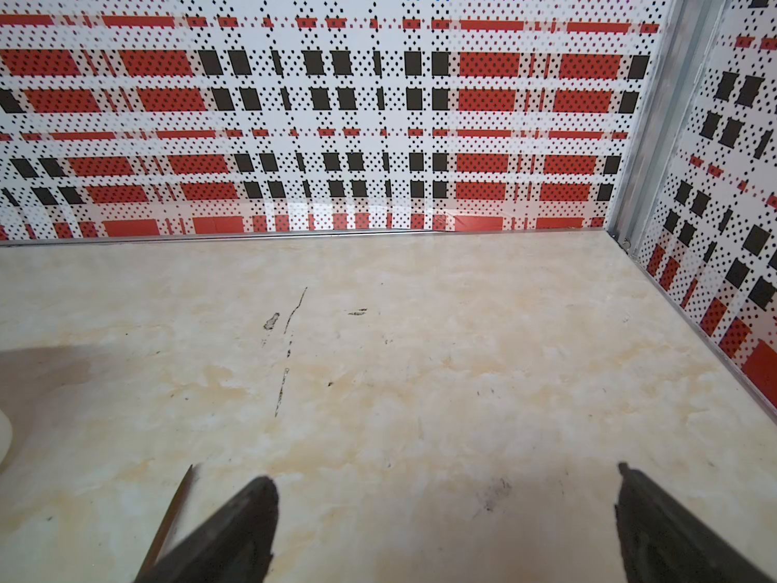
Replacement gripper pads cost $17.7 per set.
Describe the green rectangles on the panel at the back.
The rectangles on the back panel are red and black, not green.
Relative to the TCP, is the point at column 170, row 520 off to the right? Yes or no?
No
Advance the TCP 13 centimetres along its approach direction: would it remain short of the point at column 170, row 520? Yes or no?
No
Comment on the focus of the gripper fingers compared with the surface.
Fingers blurry, surface fairly sharp
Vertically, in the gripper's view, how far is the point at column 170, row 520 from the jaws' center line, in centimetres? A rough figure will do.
10 centimetres down relative to the gripper axis.
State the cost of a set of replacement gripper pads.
$17.7 per set
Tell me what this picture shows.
A mostly bare, cream-coloured mottled surface with dark marks and a thin brown pointed stick on it, enclosed by white panels with red and black rectangles, with two dark gripper fingers at the bottom edge.
